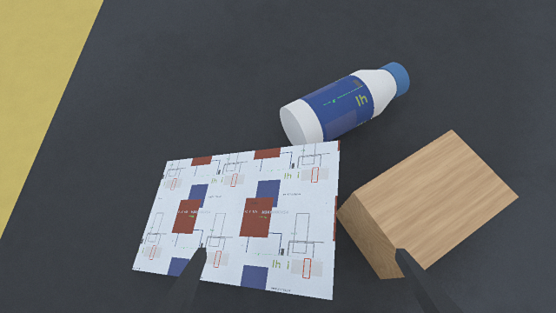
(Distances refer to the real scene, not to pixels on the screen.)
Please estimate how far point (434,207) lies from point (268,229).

about 100 millimeters

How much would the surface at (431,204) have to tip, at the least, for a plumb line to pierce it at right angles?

about 0 deg

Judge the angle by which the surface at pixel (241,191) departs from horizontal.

about 29 deg

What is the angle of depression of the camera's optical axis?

about 65 deg

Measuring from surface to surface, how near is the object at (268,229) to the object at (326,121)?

about 16 millimeters

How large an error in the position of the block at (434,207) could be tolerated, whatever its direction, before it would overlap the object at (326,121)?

about 48 millimeters

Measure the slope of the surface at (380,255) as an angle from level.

about 90 deg

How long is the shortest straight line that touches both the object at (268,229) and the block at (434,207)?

about 13 millimeters

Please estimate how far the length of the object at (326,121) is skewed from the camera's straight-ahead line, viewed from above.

about 57 deg

